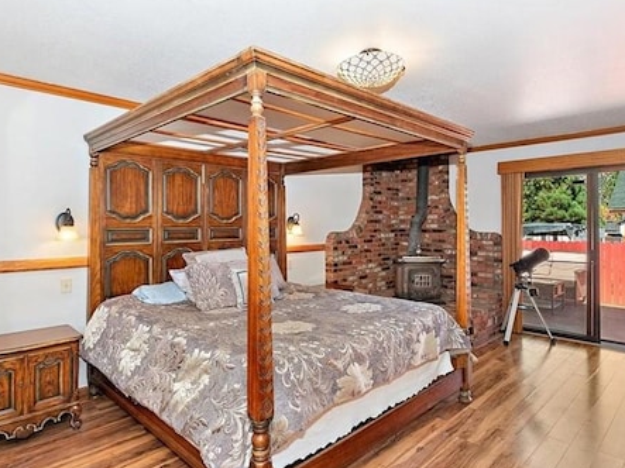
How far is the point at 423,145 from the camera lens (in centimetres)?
320

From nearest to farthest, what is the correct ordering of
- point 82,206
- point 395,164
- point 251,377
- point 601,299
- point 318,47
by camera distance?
point 251,377 < point 318,47 < point 82,206 < point 601,299 < point 395,164

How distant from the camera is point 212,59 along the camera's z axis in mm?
2549

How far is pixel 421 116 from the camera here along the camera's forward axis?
8.52 ft

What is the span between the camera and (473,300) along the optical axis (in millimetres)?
4982

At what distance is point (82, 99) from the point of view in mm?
3217

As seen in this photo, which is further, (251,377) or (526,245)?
(526,245)

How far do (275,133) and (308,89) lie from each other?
1163mm

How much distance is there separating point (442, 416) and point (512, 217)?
3030mm

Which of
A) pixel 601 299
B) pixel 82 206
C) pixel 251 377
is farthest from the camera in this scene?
pixel 601 299

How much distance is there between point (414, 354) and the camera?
273 centimetres

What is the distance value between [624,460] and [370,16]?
9.34 ft

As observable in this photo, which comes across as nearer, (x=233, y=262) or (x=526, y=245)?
(x=233, y=262)

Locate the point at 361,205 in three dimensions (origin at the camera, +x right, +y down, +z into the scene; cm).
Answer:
(68, -40, 562)

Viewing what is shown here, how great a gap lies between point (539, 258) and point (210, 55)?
419cm

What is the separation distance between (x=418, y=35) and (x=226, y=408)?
6.97 ft

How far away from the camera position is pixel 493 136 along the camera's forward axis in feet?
15.4

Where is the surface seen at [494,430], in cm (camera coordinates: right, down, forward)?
(121, 130, 275)

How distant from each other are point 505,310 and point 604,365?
130 centimetres

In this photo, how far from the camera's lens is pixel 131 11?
1973mm

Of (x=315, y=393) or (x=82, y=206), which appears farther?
(x=82, y=206)

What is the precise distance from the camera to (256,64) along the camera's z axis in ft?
5.54

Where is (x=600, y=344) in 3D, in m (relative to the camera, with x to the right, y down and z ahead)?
(3.21, 1.23, 4.57)
